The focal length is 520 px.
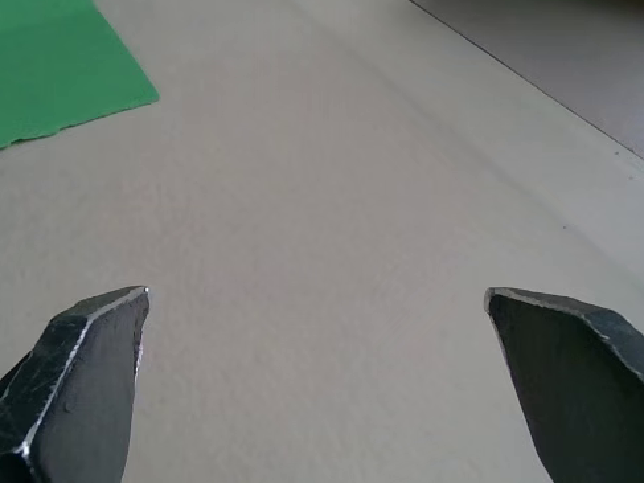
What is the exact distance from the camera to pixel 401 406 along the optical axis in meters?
0.164

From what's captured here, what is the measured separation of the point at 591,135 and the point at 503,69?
59mm

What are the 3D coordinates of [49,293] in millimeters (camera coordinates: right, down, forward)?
(-93, 18, 169)

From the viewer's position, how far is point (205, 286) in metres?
0.180

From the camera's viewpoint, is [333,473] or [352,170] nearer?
[333,473]

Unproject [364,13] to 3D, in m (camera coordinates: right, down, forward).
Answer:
(0.024, -0.132, 0.300)

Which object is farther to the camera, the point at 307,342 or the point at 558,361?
the point at 307,342

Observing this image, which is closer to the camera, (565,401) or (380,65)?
(565,401)

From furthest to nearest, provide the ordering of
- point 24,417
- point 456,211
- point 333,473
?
point 456,211, point 333,473, point 24,417

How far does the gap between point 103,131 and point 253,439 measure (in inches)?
5.54

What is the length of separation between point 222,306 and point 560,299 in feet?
0.377

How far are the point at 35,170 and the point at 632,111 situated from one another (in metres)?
0.283

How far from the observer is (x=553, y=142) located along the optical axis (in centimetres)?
25.6

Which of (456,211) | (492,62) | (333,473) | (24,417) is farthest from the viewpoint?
(492,62)

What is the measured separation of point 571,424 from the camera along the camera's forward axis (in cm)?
8.0

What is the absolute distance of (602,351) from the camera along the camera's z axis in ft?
0.236

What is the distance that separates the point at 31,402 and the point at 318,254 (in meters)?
0.140

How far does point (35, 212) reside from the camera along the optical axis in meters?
0.186

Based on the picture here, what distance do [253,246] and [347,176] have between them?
5.4 cm

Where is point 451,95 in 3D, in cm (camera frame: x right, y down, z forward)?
(6.5, -7.4, 26.5)

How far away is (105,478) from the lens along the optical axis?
75 mm

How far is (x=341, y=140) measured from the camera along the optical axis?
9.13 inches

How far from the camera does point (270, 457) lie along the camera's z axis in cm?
14.9
